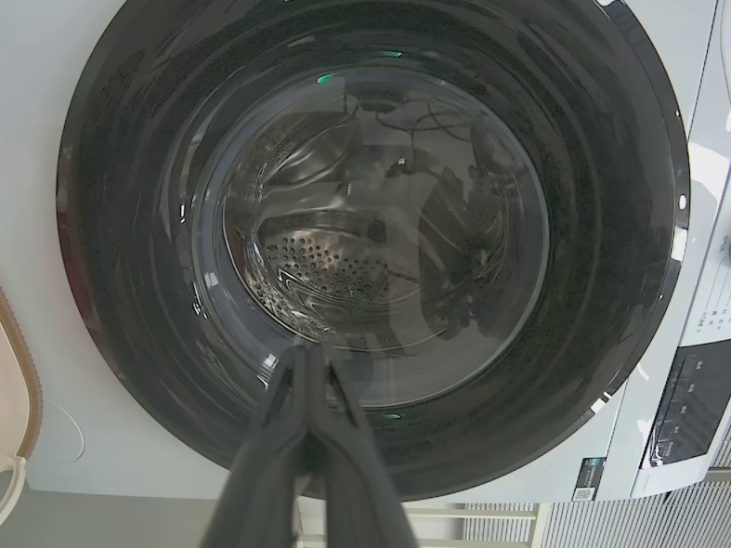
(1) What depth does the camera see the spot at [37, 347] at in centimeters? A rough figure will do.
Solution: 41
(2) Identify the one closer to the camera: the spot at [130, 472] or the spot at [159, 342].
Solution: spot at [159, 342]
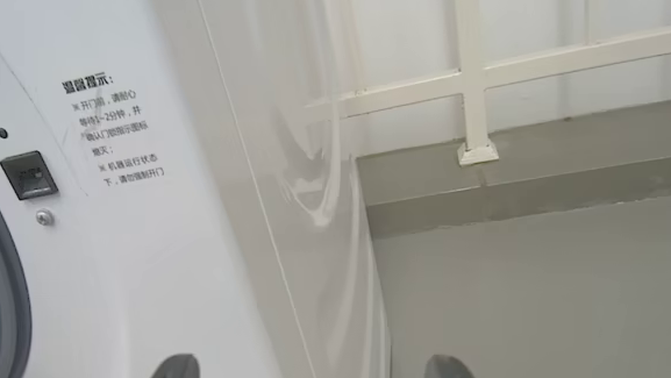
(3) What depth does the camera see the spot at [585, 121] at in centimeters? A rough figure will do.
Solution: 116
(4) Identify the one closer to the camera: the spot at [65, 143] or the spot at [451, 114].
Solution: spot at [65, 143]
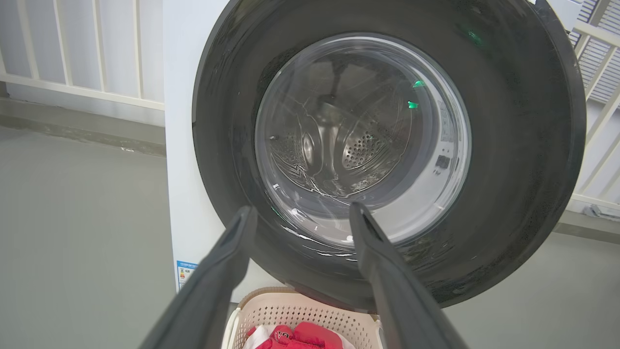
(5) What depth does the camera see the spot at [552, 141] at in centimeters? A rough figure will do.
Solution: 22
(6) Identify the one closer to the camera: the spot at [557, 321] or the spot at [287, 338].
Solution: spot at [287, 338]
